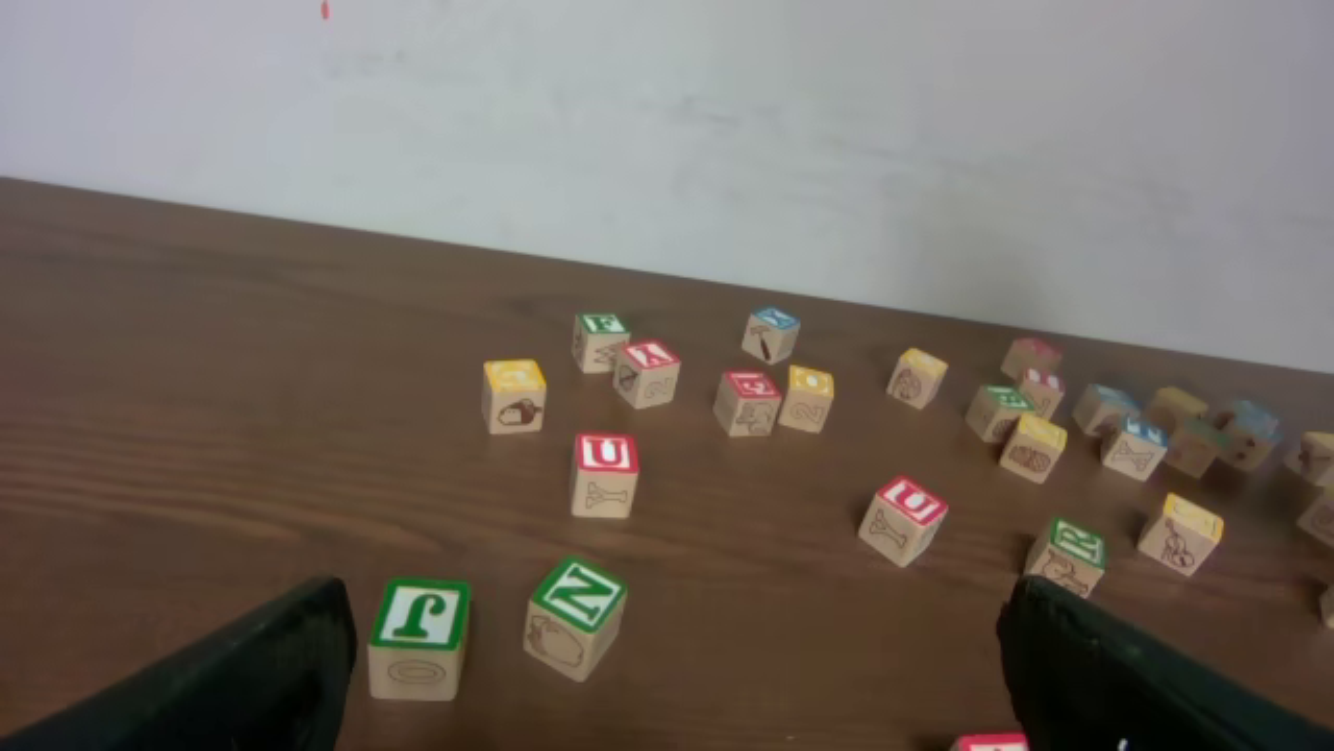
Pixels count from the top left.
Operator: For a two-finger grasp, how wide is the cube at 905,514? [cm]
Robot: 3.4 cm.
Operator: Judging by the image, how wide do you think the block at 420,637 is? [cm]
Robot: 3.2 cm.
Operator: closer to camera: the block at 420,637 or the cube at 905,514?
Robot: The block.
